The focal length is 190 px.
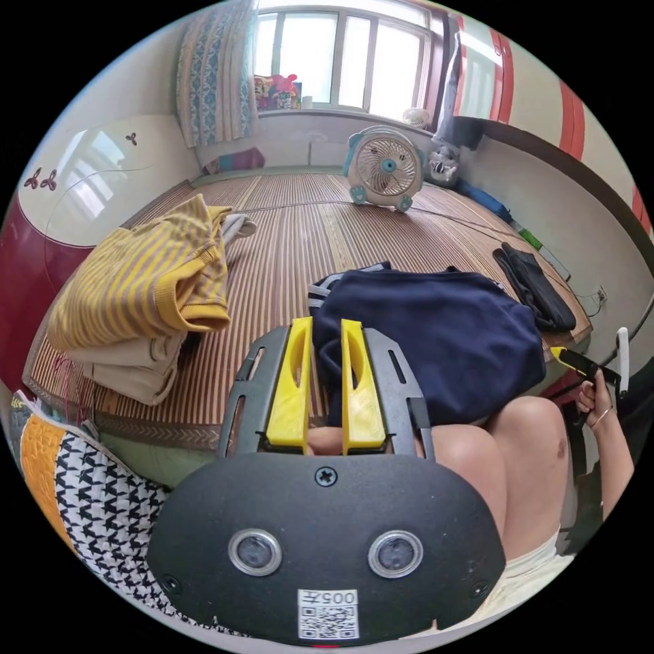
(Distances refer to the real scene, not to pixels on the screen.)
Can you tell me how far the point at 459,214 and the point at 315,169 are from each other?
1069 millimetres

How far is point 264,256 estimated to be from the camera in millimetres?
419

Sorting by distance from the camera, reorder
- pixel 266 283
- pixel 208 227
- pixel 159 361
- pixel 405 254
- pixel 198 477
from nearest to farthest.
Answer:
pixel 198 477 → pixel 159 361 → pixel 208 227 → pixel 266 283 → pixel 405 254

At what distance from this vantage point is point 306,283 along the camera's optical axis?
37.1 centimetres

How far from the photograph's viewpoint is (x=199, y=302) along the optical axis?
0.234 meters

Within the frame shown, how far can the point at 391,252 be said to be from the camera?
1.529ft

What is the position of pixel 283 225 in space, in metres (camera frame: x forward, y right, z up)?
(0.517, -0.138, 0.316)

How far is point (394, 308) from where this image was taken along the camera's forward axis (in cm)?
35.0

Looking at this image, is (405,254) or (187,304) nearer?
(187,304)

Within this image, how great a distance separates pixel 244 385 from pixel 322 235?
494 millimetres

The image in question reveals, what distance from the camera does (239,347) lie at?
0.289 metres

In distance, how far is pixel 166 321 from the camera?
16.3 cm

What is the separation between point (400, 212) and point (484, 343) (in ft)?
2.037

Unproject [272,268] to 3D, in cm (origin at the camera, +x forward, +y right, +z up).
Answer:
(39.3, -12.5, 13.7)

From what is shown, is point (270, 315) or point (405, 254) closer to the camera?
point (270, 315)

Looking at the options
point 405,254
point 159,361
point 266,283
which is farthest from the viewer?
point 405,254

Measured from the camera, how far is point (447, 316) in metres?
0.355

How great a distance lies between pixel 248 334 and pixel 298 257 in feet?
0.706

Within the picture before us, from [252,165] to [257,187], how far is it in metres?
0.763

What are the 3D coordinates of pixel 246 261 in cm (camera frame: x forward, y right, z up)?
(41.0, -19.6, 16.3)

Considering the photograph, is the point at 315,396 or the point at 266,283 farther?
the point at 266,283

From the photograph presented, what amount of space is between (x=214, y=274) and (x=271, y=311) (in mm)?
119

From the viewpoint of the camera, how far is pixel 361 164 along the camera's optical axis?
1.798ft
